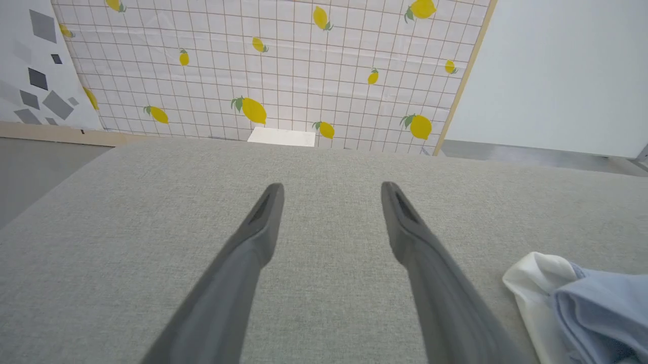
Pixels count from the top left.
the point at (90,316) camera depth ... 16.7 centimeters
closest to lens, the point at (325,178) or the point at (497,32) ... the point at (325,178)
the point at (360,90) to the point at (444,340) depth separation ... 75.5 centimeters
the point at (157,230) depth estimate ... 23.3 centimeters
